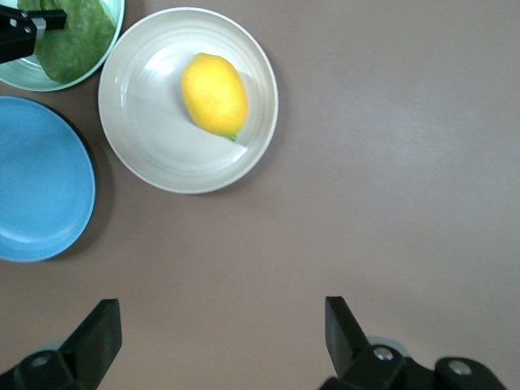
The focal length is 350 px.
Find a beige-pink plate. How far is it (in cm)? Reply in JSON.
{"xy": [154, 147], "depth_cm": 40.9}
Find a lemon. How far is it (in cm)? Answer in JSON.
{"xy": [214, 94], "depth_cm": 33.8}
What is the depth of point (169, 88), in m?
0.401
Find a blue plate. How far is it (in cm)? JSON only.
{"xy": [19, 183], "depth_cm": 43.0}
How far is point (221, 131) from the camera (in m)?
0.361
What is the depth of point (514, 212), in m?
0.396
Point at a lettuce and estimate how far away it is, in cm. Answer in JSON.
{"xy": [73, 25], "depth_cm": 38.3}
